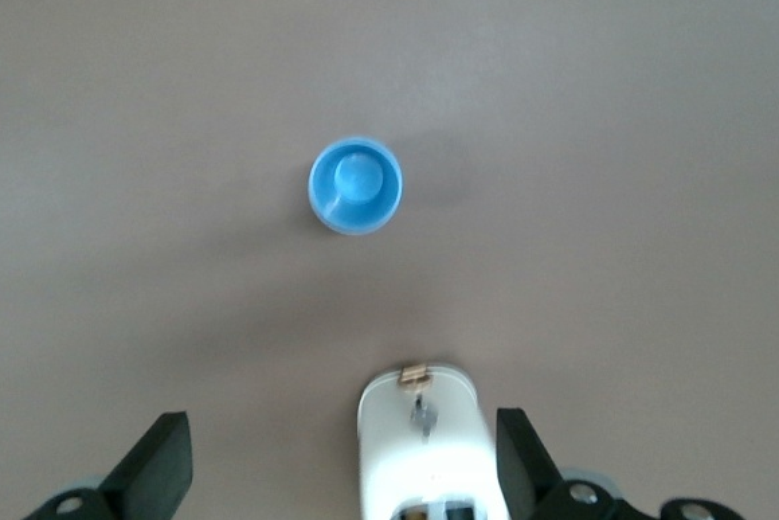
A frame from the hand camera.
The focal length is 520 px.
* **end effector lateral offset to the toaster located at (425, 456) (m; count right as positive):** 0.054
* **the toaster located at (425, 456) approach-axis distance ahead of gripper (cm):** 26.5
